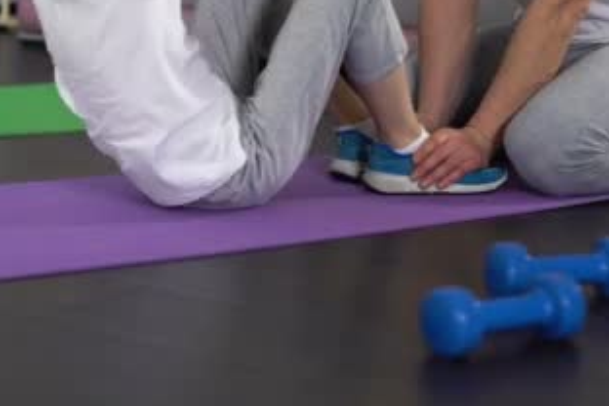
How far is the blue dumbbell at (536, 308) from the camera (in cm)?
341.1
